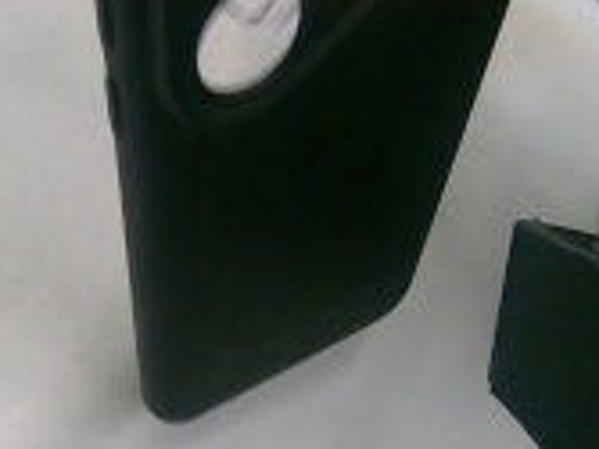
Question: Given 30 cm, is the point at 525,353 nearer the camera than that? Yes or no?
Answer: Yes.

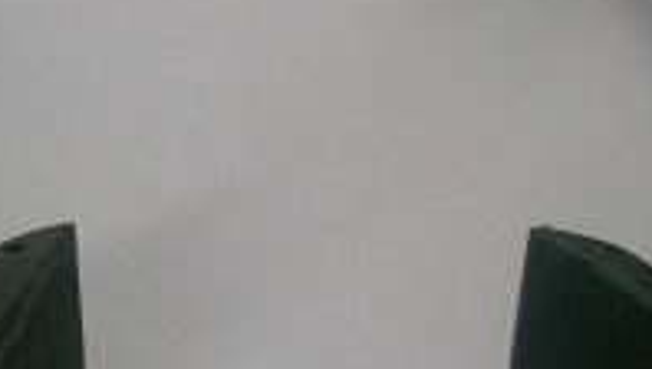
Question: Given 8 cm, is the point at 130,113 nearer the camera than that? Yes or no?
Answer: No.

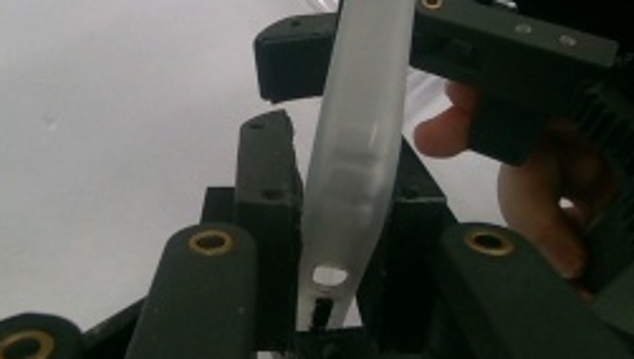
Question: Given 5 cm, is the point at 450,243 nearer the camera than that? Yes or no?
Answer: No.

